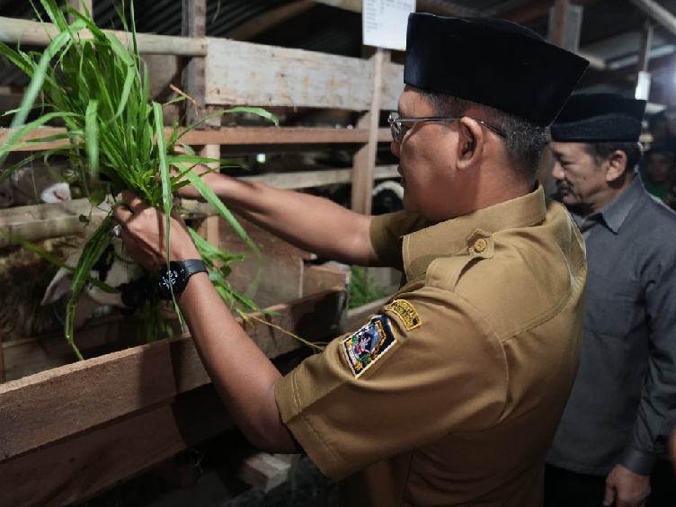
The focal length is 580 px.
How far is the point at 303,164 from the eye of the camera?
137 inches

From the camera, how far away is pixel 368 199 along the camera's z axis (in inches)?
128

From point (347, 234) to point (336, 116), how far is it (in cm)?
223

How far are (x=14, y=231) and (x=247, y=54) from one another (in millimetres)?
1077

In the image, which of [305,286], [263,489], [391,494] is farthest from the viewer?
[305,286]

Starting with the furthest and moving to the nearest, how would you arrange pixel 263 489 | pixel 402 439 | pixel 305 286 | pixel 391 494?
pixel 305 286 > pixel 263 489 > pixel 391 494 > pixel 402 439

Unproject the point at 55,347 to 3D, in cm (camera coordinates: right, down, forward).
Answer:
(-100, 33, 206)

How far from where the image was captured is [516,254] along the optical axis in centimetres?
130

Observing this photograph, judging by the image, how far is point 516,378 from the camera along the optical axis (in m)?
1.21

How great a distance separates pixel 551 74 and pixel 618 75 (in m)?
7.07

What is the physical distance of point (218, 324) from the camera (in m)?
1.29

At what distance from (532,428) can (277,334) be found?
2.62 feet

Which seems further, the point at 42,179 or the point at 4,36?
the point at 42,179

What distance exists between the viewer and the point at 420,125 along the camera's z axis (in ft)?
4.68

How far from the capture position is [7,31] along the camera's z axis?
155cm

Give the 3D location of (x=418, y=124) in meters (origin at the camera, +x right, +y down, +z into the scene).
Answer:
(0.20, -0.32, 1.43)

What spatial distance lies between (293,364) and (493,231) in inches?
36.6

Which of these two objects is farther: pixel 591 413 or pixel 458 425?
pixel 591 413

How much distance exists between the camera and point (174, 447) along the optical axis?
167 centimetres

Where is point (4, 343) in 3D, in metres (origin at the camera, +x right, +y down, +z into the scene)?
(-1.10, 0.30, 1.92)

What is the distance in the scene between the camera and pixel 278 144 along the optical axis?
2662 mm

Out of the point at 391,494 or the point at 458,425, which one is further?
the point at 391,494

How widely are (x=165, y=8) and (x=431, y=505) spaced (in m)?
2.69
